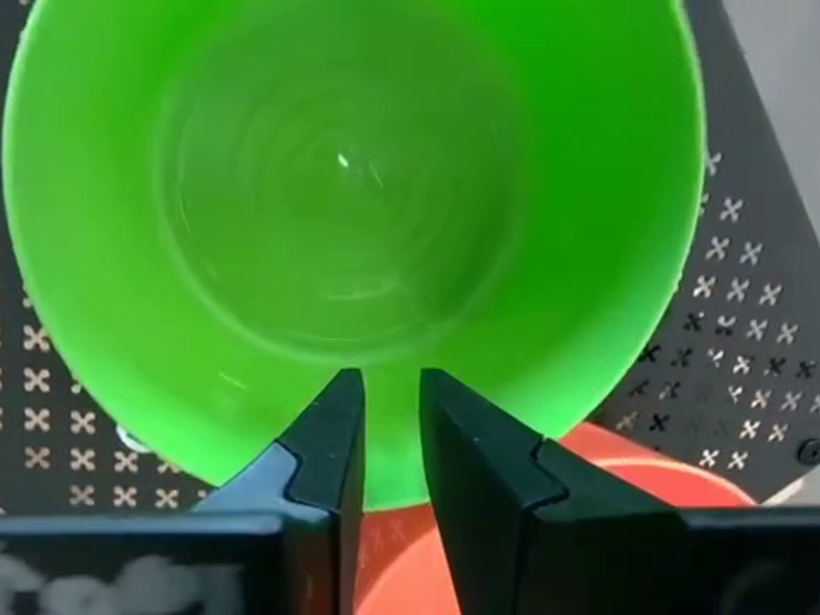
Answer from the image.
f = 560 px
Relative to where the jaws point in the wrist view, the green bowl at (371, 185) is 3.5 cm up.
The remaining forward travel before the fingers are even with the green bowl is 4.4 cm.
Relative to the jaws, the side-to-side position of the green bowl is 0.6 cm to the left.
